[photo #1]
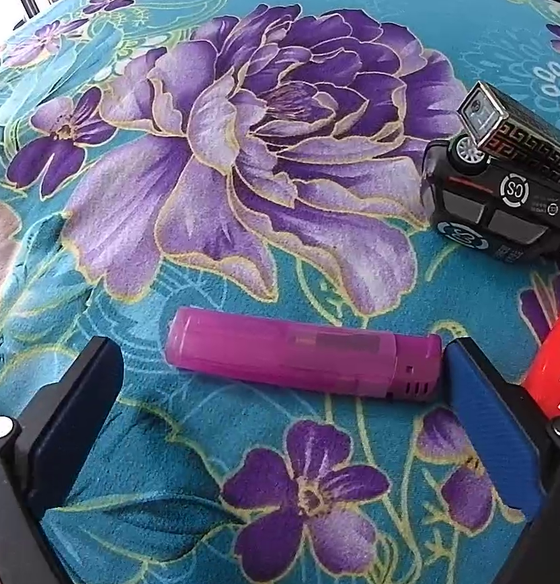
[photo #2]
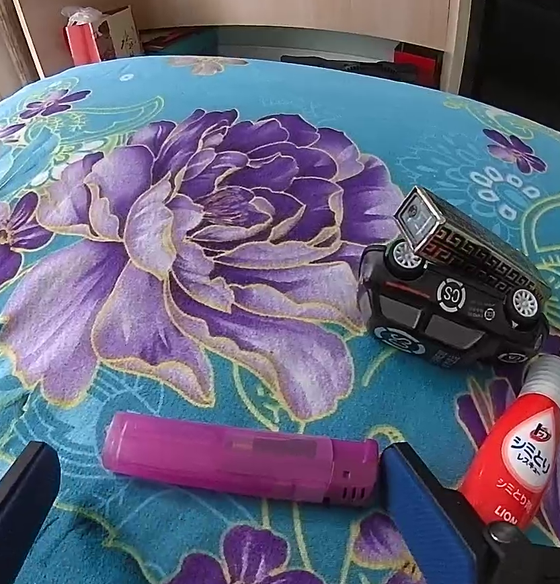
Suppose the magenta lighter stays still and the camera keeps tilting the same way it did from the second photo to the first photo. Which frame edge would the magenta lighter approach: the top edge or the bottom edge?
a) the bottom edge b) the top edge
b) the top edge
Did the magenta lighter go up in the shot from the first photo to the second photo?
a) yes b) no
b) no
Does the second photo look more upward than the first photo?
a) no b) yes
b) yes
